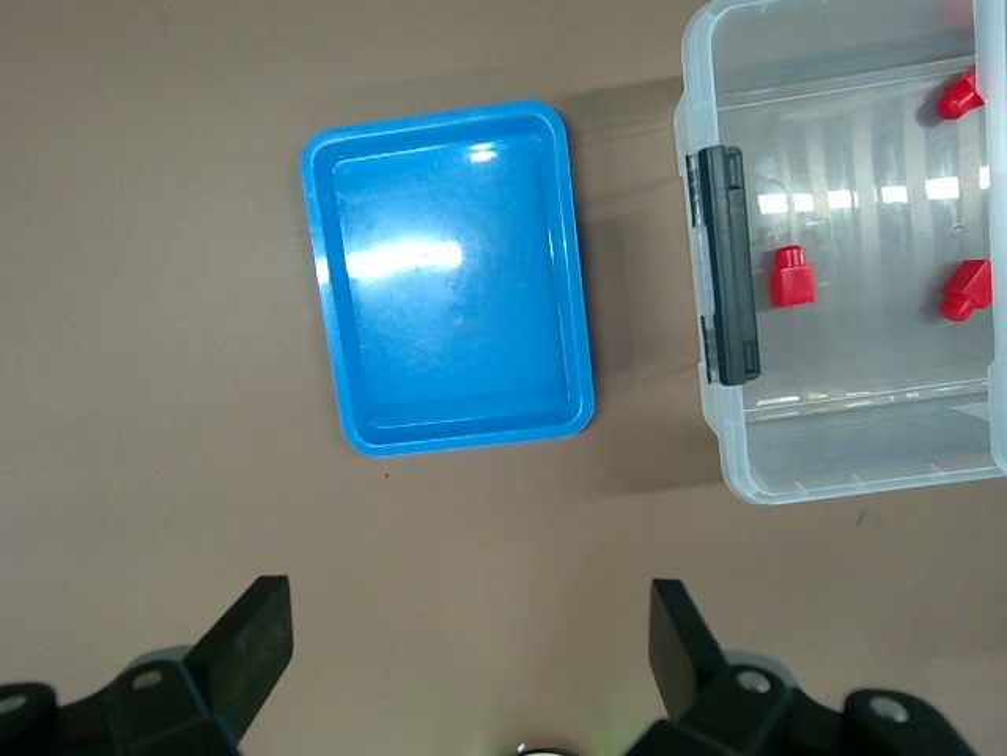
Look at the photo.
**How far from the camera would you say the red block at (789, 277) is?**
Around 23.1 inches.

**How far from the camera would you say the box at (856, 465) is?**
Around 20.6 inches.

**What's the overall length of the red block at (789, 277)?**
Around 2.3 inches.

